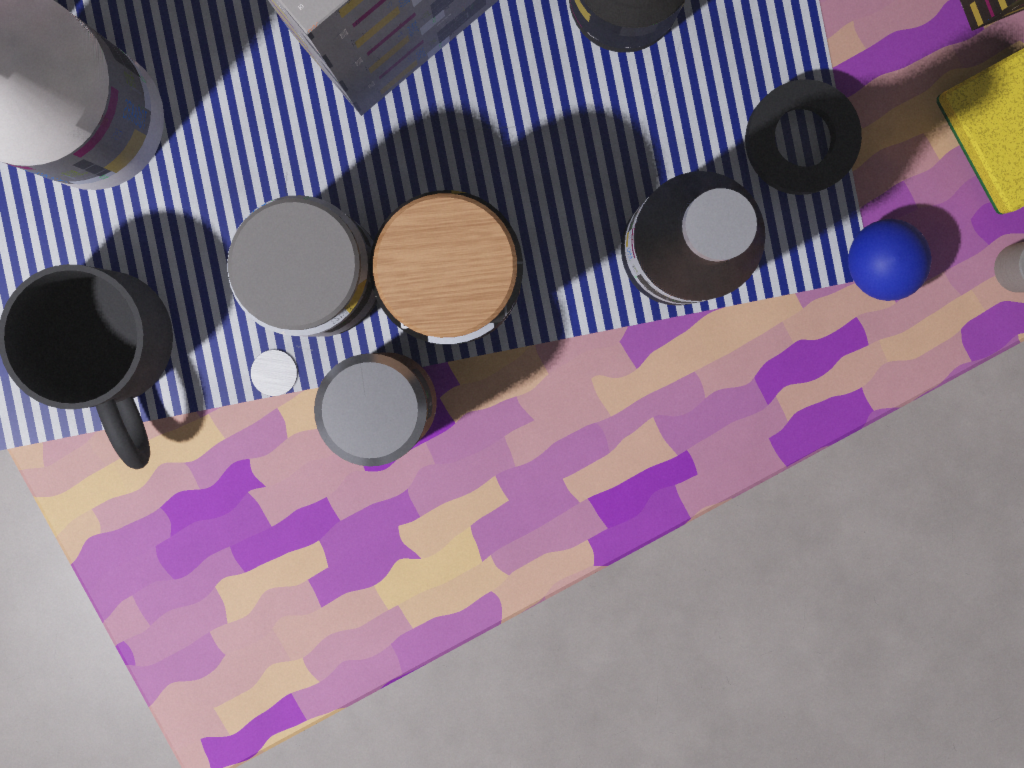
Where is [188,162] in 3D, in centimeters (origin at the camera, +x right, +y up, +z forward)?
(-17.2, 11.8, 109.8)

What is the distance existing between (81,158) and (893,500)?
1.055 m

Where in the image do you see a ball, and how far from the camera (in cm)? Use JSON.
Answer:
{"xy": [889, 259], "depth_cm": 105.6}

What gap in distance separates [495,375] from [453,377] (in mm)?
22

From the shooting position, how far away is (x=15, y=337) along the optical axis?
103.4 cm

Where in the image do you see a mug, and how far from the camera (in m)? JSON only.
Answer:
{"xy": [89, 347], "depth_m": 1.096}

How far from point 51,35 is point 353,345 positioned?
0.273m

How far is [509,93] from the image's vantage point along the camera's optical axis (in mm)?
1097

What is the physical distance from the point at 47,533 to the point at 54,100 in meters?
1.018

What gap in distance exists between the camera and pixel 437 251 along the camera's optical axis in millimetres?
962

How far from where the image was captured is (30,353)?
1061 mm

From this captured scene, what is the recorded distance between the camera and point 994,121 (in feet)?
3.510

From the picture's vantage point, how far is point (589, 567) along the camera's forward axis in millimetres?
1103

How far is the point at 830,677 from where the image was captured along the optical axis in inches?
73.03

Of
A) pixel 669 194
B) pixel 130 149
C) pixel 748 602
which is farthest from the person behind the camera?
pixel 748 602

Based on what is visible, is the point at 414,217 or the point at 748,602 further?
the point at 748,602

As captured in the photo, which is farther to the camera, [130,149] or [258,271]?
[130,149]

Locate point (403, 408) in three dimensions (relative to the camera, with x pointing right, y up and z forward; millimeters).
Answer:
(-51, -11, 966)

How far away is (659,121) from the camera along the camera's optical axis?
1.097 m
